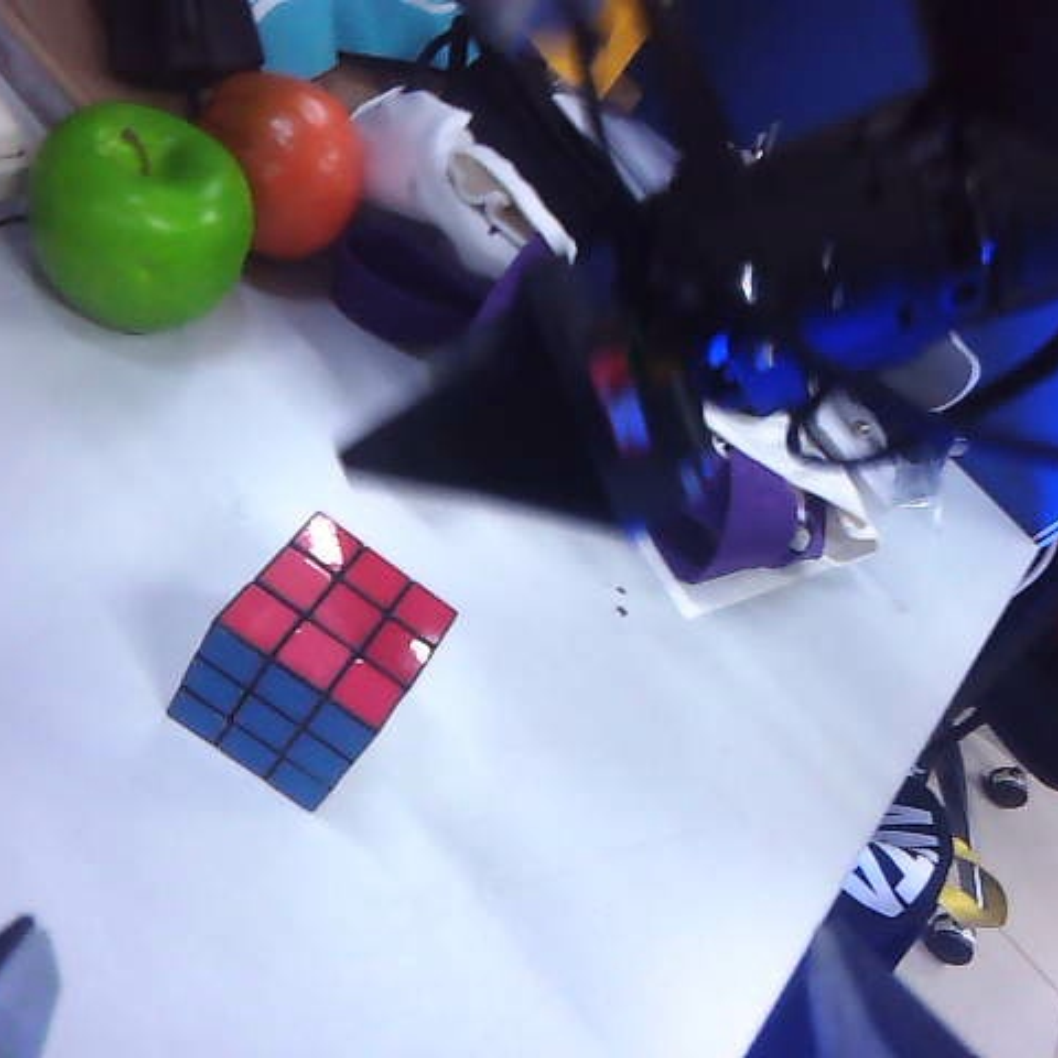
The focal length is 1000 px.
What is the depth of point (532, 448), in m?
0.227
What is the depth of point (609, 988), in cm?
33.8
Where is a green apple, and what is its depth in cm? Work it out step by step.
Location: (139, 203)
Edges: (141, 106), (141, 331)
Apparent size = 331 - 106 = 225 px
Physical size ≈ 8.1 cm
Distance from the camera = focal length * physical size / apparent size = 1000 * 8.1 / 225 = 36.0 cm
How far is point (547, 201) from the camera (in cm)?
49.7
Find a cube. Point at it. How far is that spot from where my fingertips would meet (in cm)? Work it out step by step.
Where the fingertips would meet: at (425, 932), depth ≈ 9.5 cm
Cube: at (300, 671), depth ≈ 27.5 cm
Forward = object depth - fingertip depth = 27.5 - 9.5 = 18.0 cm
Right of the fingertips ≈ -5.2 cm
Down from the fingertips ≈ 0.0 cm
Total distance = sqrt(forward^2 + right^2 + down^2) = sqrt(18.0^2 + (-5.2)^2 + 0.0^2) = 18.7 cm
